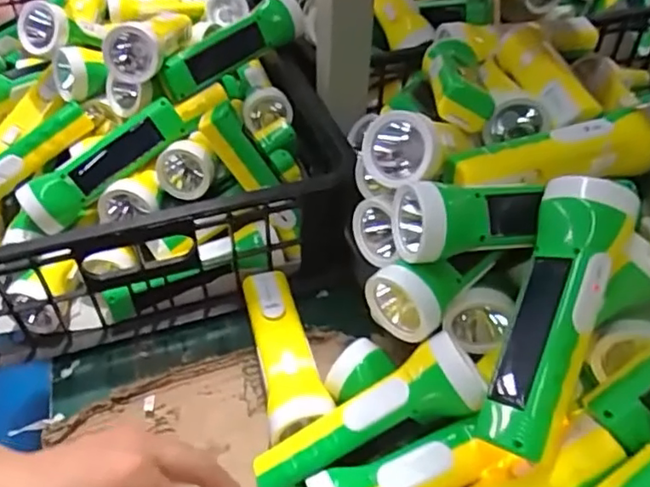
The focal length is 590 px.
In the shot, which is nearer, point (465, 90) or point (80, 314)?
point (465, 90)

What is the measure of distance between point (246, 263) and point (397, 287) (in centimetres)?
17.9

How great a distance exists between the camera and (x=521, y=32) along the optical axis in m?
0.61

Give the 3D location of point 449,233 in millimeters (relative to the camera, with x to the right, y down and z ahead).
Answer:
(82, -7, 400)

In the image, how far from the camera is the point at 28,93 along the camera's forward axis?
2.002ft

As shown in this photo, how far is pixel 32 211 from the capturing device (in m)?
0.52

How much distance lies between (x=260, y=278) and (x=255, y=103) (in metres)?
0.21

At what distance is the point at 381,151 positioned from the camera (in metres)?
0.41

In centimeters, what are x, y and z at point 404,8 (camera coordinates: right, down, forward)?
(8.8, -26.5, 67.4)

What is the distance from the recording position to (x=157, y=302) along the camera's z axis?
0.53m

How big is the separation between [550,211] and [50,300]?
388 millimetres

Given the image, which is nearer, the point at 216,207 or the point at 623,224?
the point at 623,224

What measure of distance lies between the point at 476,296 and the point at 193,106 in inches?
12.93

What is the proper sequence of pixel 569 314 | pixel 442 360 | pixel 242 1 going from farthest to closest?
pixel 242 1
pixel 442 360
pixel 569 314

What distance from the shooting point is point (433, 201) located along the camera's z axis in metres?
0.40

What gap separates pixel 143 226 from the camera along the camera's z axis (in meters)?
0.45

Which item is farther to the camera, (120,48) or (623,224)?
(120,48)

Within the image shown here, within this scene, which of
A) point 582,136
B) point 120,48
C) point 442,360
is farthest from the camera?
point 120,48

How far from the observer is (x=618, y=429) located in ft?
1.16

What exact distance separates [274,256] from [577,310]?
267 millimetres

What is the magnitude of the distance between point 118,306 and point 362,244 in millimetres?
228

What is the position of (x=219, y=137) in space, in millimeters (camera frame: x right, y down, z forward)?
(-90, -91, 498)

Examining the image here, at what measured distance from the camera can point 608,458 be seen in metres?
0.35
